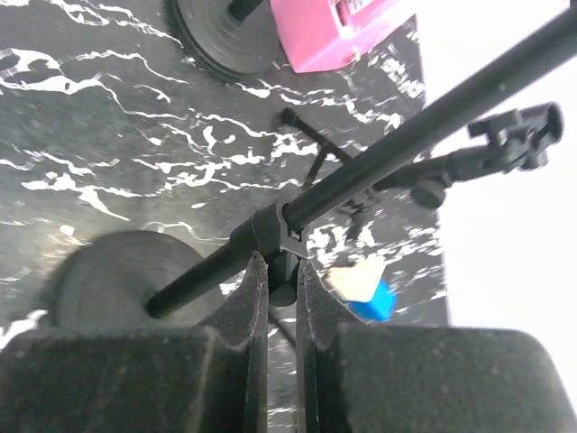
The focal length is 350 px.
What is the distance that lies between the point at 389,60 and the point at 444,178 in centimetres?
35.3

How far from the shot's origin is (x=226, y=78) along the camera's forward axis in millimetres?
320

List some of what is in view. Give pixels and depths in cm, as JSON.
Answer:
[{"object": "thin black pole", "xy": [397, 145], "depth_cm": 11.3}, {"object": "pink mic", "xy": [319, 31], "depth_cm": 34.2}]

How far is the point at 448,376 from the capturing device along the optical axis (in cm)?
3.1

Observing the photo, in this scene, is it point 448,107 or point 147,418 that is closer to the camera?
point 147,418

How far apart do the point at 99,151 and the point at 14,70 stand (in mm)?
66

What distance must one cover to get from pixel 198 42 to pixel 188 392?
0.309 meters

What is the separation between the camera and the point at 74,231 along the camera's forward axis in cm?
23.1

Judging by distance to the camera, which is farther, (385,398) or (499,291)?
(499,291)

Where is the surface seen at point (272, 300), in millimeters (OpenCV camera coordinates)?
(-6, 30, 132)

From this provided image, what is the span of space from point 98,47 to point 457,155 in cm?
26.1

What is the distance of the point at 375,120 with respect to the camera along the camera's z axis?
472 mm

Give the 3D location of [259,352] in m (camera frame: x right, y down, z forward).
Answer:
(-0.007, 0.031, 0.082)

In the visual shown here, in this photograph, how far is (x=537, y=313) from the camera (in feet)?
1.535

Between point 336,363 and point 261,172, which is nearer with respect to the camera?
point 336,363

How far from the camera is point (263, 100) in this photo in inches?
13.72

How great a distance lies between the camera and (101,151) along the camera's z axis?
24.7 cm

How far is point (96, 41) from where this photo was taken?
0.827ft
